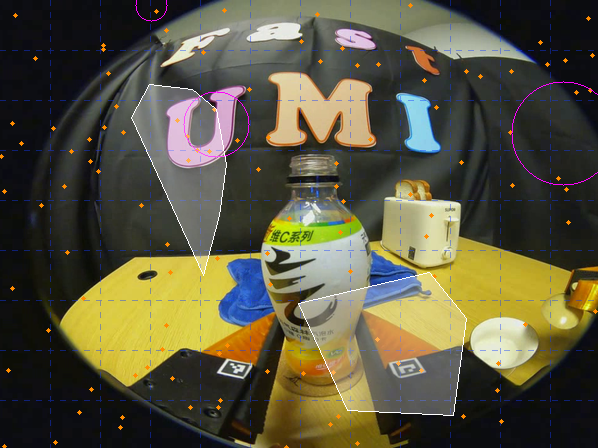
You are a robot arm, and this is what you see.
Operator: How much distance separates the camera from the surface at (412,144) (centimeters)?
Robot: Roughly 56.4 cm.
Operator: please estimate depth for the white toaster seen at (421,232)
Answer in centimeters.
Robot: Roughly 37.3 cm.
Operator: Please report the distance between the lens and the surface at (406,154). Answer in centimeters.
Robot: Roughly 57.9 cm.
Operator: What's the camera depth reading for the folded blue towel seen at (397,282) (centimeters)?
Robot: Roughly 27.9 cm.
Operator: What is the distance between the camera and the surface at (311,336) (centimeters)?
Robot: Roughly 9.8 cm.
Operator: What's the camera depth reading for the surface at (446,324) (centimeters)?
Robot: Roughly 17.9 cm.
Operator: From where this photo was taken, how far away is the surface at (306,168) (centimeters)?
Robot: Roughly 9.3 cm.
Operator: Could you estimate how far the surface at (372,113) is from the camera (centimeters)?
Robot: Roughly 55.5 cm.
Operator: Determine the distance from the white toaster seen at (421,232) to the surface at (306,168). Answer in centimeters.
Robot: Roughly 38.5 cm.
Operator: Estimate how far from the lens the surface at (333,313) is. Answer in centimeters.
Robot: Roughly 8.9 cm.
